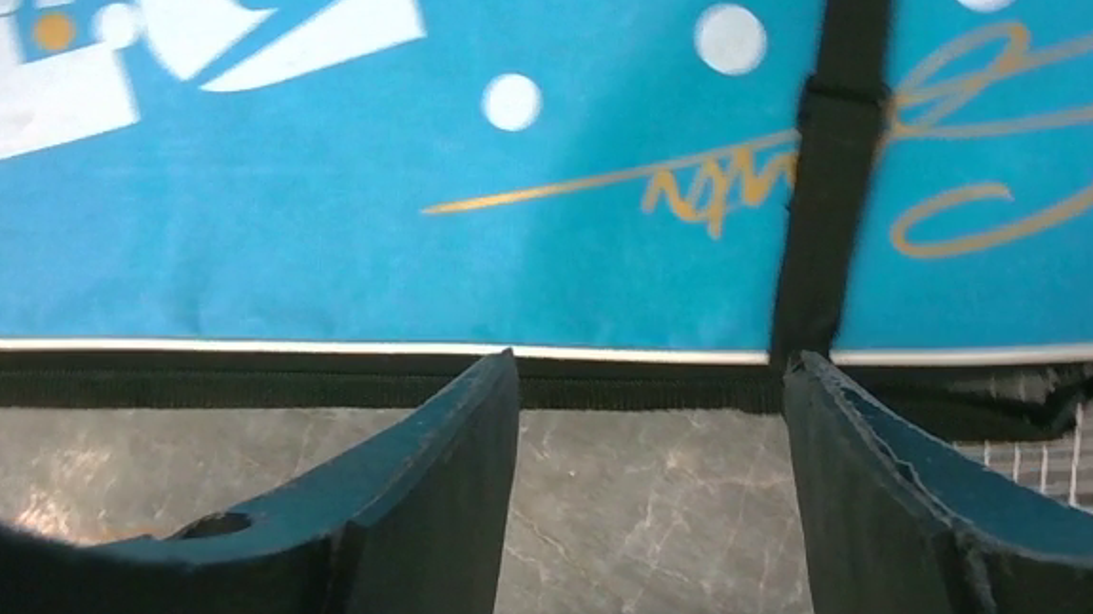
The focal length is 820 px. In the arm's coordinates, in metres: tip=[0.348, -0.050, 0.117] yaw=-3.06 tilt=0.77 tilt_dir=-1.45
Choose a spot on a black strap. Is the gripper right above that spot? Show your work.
Black strap: at (846, 94)
Going straight down, the gripper lands at: (664, 304)
Offset right in the picture ≈ 0.048 m
Offset up in the picture ≈ 0.057 m
Picture right, in the arm's axes = (cos(yaw), sin(yaw)) = (cos(-3.06), sin(-3.06)) = (-0.997, -0.082)
Picture up, in the arm's axes = (-sin(yaw), cos(yaw)) = (0.082, -0.997)
Move = offset right × picture right + offset up × picture up = 0.048 × (-0.997, -0.082) + 0.057 × (0.082, -0.997) = (-0.043, -0.061) m
Target = tip + move = (0.348, -0.050) + (-0.043, -0.061) = (0.305, -0.111) m
Length of the move = √((-0.043)² + (-0.061)²) = 0.075 m
Lined up (within 0.02 m)? 0.075 ≥ 0.02, so no
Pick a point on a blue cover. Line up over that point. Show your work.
Blue cover: at (325, 82)
Going straight down, the gripper lands at: (664, 304)
Offset right in the picture ≈ -0.097 m
Offset up in the picture ≈ 0.061 m
Picture right, in the arm's axes = (cos(yaw), sin(yaw)) = (cos(-3.06), sin(-3.06)) = (-0.997, -0.082)
Picture up, in the arm's axes = (-sin(yaw), cos(yaw)) = (0.082, -0.997)
Move = offset right × picture right + offset up × picture up = -0.097 × (-0.997, -0.082) + 0.061 × (0.082, -0.997) = (0.102, -0.053) m
Target = tip + move = (0.348, -0.050) + (0.102, -0.053) = (0.450, -0.103) m
Length of the move = √(0.102² + (-0.053)²) = 0.115 m
Lined up before moving (within 0.02 m)? 0.115 ≥ 0.02, so no
